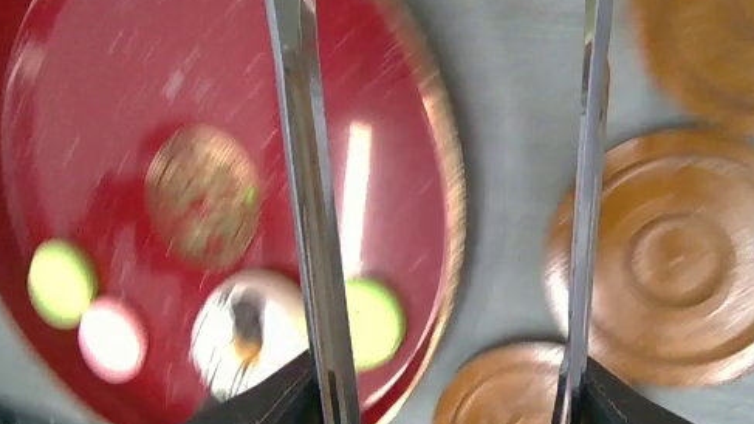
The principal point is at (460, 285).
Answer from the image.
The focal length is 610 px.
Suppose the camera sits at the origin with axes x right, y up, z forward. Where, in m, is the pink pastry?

[-0.204, -0.028, 0.353]

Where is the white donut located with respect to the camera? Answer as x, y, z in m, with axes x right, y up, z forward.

[-0.100, -0.019, 0.287]

